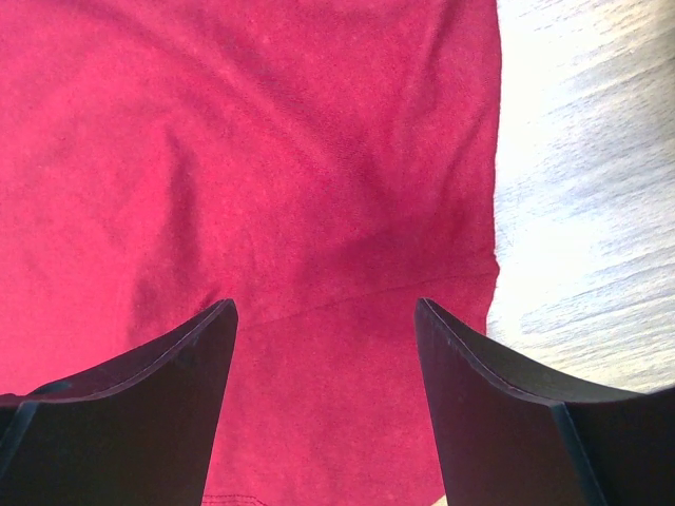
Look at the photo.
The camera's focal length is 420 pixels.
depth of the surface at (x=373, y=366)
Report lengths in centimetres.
21.1
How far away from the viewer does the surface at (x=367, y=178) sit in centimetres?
18.9
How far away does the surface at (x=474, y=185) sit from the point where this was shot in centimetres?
18.2
